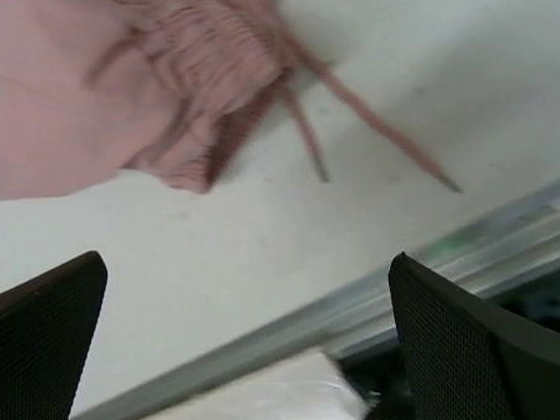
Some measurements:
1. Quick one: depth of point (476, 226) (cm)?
It's 29.1 centimeters away.
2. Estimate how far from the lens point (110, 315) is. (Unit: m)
Approximately 0.370 meters.
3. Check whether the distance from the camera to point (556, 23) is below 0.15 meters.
no
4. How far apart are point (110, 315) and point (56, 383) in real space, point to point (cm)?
It comes to 27.0 centimeters.
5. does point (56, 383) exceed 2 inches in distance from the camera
yes
